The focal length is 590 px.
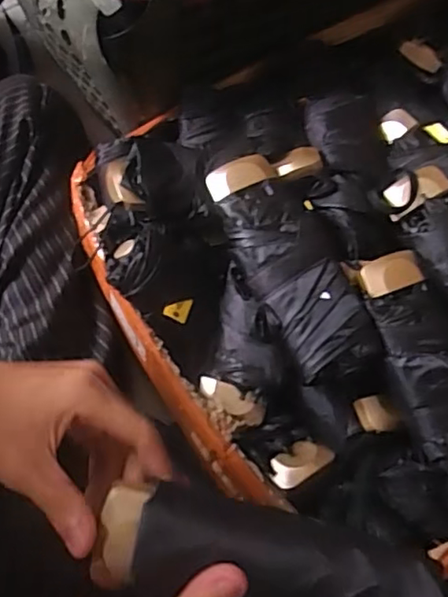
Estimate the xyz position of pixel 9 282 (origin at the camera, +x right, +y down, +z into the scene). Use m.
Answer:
(-0.193, -0.017, 0.524)

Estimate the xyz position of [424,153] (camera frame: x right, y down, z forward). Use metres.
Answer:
(0.164, -0.122, 0.485)

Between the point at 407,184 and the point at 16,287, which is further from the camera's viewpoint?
the point at 16,287

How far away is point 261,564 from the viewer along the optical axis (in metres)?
0.314

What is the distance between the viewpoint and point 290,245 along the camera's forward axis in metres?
0.424

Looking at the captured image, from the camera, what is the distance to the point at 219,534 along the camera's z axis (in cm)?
31.5

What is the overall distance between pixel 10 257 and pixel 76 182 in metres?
0.096

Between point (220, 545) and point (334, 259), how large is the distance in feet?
0.670

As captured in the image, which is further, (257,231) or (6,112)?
(6,112)

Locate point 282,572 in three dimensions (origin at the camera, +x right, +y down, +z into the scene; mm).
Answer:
(26, 124, 315)

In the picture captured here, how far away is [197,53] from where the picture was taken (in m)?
0.493

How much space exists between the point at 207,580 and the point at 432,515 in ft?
0.693

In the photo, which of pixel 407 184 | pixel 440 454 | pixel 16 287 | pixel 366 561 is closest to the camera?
pixel 366 561

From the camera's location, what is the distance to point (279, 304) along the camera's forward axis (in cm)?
42.0

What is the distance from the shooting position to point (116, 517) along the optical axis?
0.314 meters

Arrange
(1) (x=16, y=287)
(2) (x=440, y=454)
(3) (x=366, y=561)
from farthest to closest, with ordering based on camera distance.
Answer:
1. (1) (x=16, y=287)
2. (2) (x=440, y=454)
3. (3) (x=366, y=561)

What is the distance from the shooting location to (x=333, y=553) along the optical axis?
325 millimetres

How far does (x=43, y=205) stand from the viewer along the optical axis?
53.3cm

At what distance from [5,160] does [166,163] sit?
6.95 inches

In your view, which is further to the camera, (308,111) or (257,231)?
(308,111)

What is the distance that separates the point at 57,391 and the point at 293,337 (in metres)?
0.163

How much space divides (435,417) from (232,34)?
34.0 cm

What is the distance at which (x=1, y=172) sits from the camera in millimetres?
525
